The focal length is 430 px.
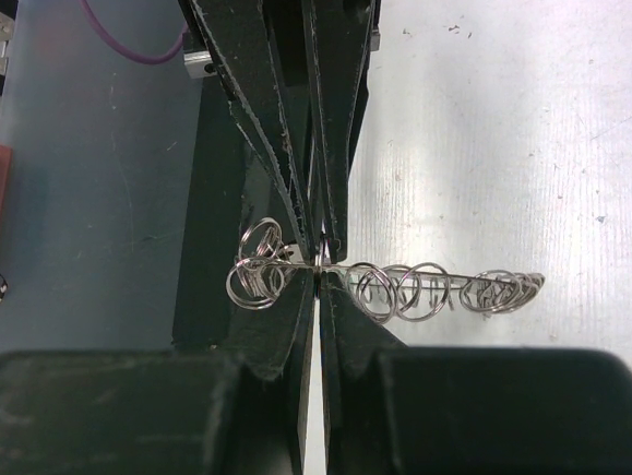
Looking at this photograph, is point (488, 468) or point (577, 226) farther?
point (577, 226)

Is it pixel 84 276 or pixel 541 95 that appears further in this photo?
pixel 84 276

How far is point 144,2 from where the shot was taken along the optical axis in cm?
53.0

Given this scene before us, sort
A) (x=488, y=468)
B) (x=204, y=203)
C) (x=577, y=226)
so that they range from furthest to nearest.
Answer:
1. (x=204, y=203)
2. (x=577, y=226)
3. (x=488, y=468)

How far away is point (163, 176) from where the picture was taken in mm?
481

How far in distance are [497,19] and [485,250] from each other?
0.646ft

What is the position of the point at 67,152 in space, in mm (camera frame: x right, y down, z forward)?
(-320, -110, 553)

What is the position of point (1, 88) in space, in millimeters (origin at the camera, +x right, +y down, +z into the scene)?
(-460, -217, 627)

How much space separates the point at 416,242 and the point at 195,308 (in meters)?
0.23

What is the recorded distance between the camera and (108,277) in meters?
0.50

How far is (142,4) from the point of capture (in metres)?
0.53

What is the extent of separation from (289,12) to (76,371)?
0.12 metres

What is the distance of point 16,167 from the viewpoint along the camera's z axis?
1.934ft

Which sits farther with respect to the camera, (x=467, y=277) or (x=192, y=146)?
(x=192, y=146)

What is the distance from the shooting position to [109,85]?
21.13 inches

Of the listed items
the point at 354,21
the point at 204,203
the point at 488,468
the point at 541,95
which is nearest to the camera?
the point at 488,468

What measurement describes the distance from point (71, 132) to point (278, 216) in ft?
1.09

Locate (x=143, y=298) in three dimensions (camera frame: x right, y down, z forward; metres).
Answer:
(-0.187, 0.066, 0.471)

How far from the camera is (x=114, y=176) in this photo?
51.3 cm

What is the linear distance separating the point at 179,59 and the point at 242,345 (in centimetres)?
49.1

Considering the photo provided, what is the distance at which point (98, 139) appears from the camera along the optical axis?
1.745ft

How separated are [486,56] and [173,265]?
363mm

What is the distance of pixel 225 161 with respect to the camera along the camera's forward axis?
448 mm
